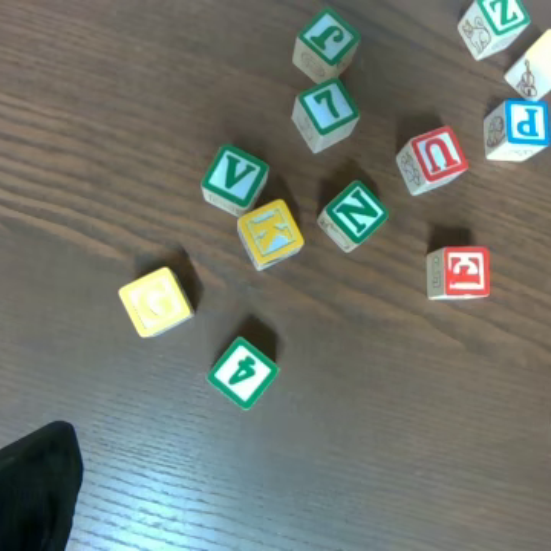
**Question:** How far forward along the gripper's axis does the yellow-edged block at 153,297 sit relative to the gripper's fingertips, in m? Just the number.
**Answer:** 0.170

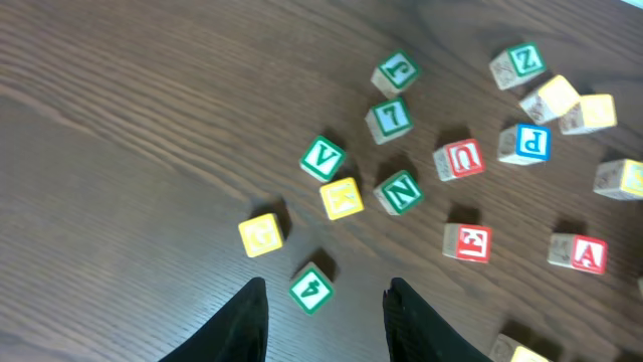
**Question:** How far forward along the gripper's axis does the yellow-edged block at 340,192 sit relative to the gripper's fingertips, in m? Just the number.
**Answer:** 0.179

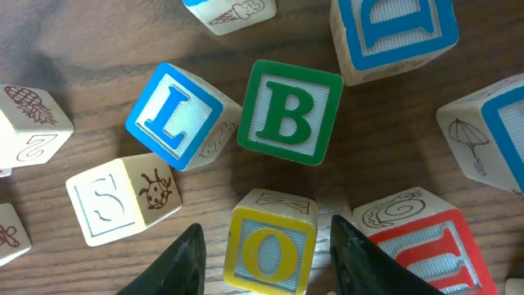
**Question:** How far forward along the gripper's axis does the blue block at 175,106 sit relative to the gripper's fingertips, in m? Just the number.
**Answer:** 0.021

